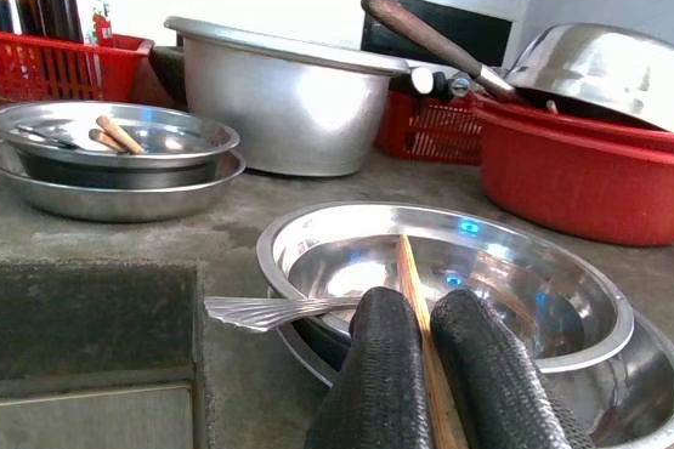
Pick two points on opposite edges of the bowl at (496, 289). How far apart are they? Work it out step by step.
Real span ≈ 15.5 cm
Edge pixels: (270, 225), (632, 328)
Span in the image = √((632 - 270)² + (328 - 225)²) = 376 px
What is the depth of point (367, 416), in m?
0.06
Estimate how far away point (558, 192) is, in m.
0.43
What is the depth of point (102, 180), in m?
0.30
